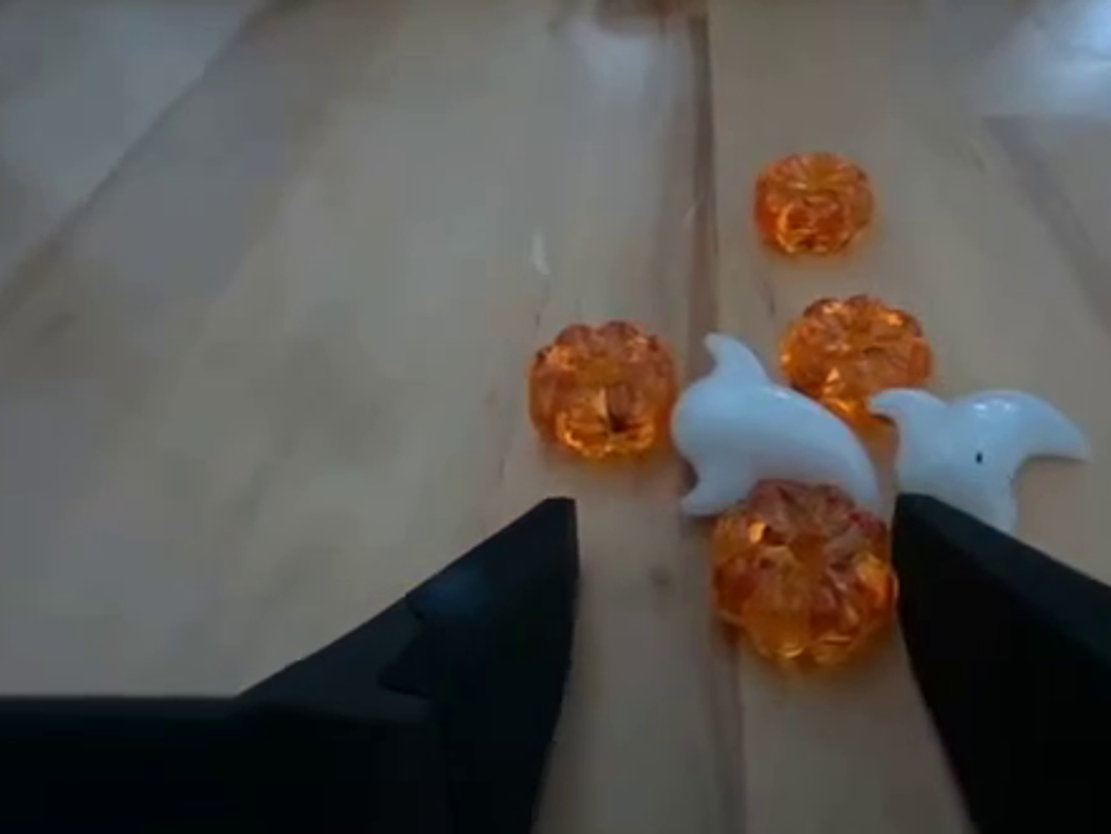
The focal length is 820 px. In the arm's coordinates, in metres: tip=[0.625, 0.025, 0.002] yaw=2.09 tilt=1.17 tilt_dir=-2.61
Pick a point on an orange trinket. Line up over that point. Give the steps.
Orange trinket: at (799, 568)
Where the gripper would land: (734, 532)
Gap right in the image ≈ 0.008 m
Gap up in the image ≈ -0.009 m
Image right, in the arm's axes = (cos(yaw), sin(yaw)) = (cos(2.09), sin(2.09)) = (-0.496, 0.868)
Image up, in the arm's axes = (-sin(yaw), cos(yaw)) = (-0.868, -0.496)
Move = gap right × image right + gap up × image up = 0.008 × (-0.496, 0.868) + (-0.009) × (-0.868, -0.496) = (0.004, 0.011) m
New position = tip + move = (0.625, 0.025) + (0.004, 0.011) = (0.629, 0.036) m
Length of the move = √(0.004² + 0.011²) = 0.012 m
Lined up before moving (within 0.02 m)? 0.012 < 0.02, so yes
